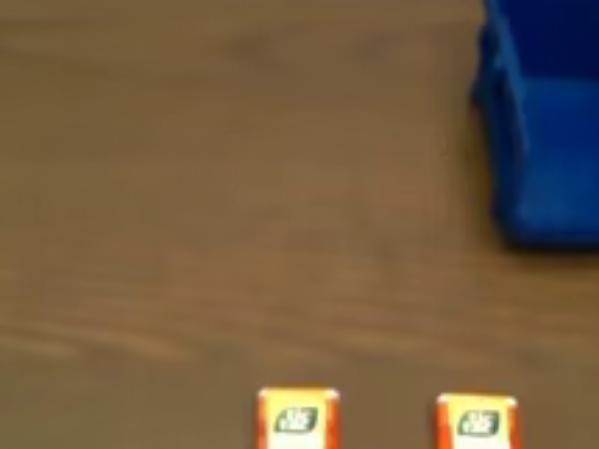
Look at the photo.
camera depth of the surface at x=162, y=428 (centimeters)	43.5
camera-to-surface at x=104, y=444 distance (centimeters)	42.8
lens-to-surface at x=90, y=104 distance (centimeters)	57.7
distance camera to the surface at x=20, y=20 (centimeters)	63.2
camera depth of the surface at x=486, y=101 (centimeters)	55.0
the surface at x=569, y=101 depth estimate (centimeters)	58.9
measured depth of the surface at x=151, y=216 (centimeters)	51.9
